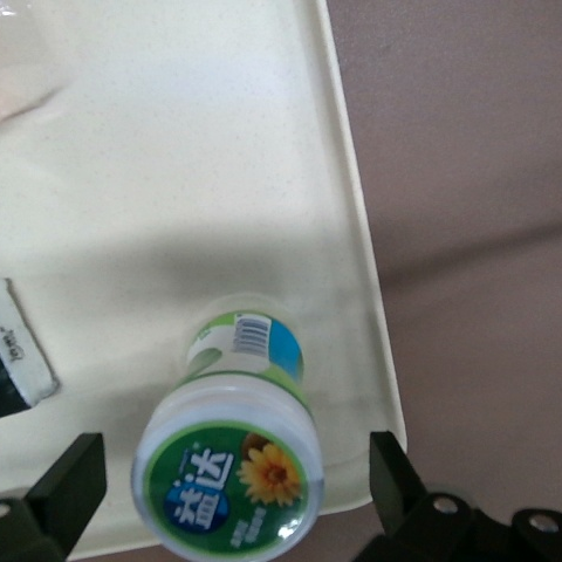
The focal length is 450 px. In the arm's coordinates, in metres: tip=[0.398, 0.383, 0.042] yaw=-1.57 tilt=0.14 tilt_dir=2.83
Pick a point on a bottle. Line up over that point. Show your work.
Bottle: pixel (230, 457)
Where the gripper would land: (241, 436)
Gap right in the picture ≈ 0.001 m
Gap up in the picture ≈ 0.014 m, after correcting for the viewing angle (in raw pixels, the point is below the landing spot)
Picture right, in the arm's axes = (cos(yaw), sin(yaw)) = (cos(-1.57), sin(-1.57)) = (0.001, -1.000)
Picture up, in the arm's axes = (-sin(yaw), cos(yaw)) = (1.000, 0.001)
Move = gap right × picture right + gap up × picture up = 0.001 × (0.001, -1.000) + 0.014 × (1.000, 0.001) = (0.014, -0.001) m
Target = tip + move = (0.398, 0.383) + (0.014, -0.001) = (0.412, 0.382) m
Distance to move = √(0.014² + (-0.001)²) = 0.014 m
Lined up before the move (within 0.02 m)? 0.014 < 0.02, so yes
